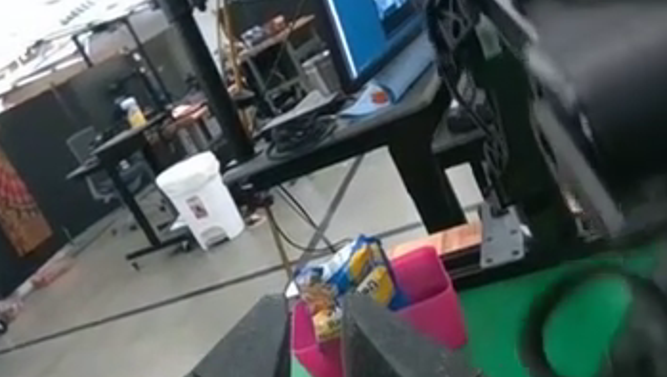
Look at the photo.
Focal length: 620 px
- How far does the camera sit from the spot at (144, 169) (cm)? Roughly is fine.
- Somewhere near 508 cm.
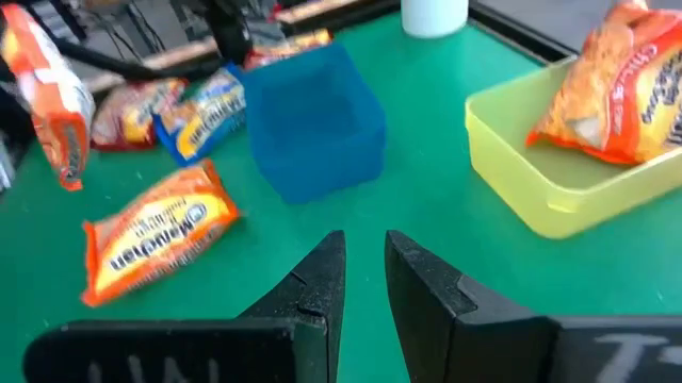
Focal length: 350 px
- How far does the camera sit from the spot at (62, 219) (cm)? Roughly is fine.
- Somewhere near 41 cm.
